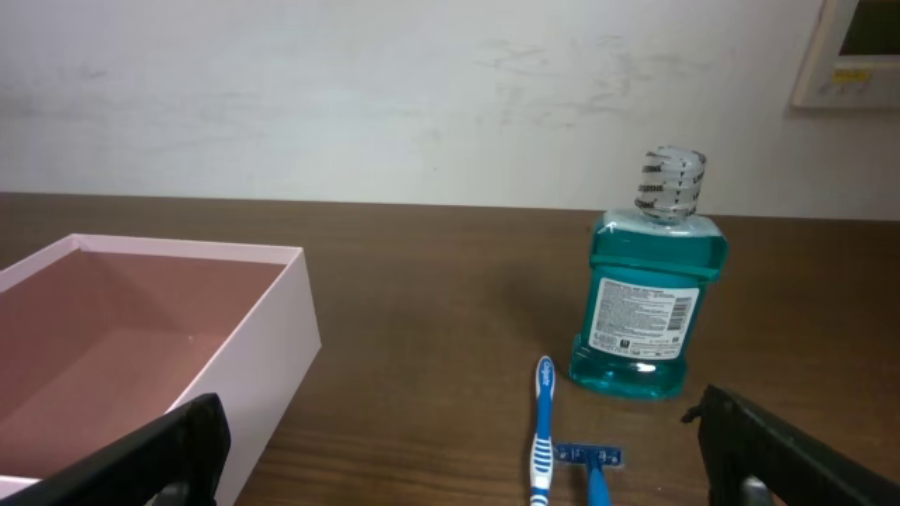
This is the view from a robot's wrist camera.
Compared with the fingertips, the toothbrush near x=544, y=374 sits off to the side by 7.0 centimetres right.
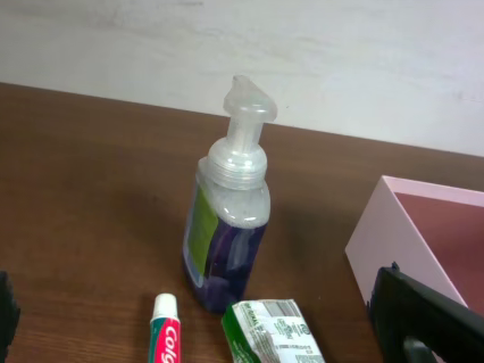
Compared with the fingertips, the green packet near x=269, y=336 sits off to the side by 4.8 centimetres right.
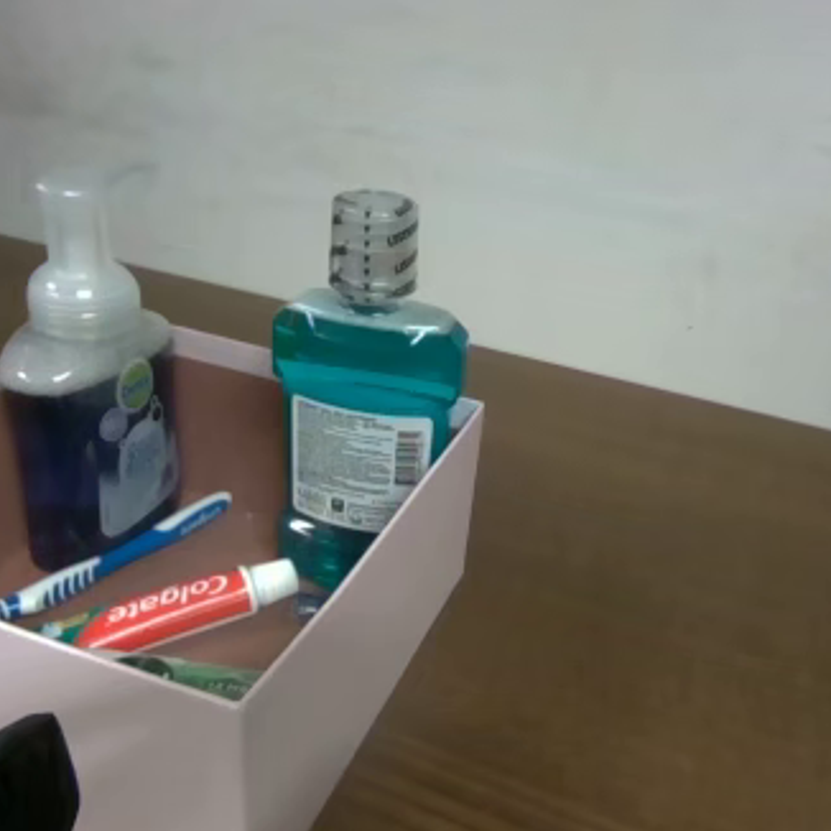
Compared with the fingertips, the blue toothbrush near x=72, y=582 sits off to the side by 17.2 centimetres left.
